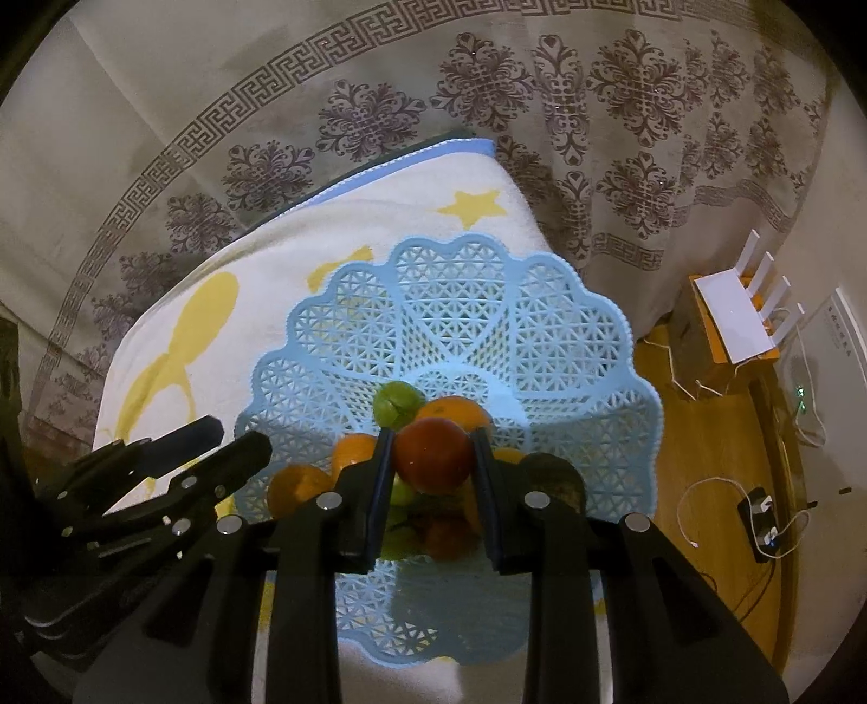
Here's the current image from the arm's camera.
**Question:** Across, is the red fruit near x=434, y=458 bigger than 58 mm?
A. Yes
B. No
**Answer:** B

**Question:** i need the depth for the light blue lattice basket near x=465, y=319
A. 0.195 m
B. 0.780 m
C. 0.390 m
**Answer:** A

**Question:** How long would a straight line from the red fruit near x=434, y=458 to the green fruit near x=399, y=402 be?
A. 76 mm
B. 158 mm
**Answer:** A

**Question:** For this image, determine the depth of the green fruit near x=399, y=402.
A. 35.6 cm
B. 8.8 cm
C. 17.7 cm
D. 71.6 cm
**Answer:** C

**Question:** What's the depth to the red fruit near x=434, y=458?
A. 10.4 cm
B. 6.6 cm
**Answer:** A

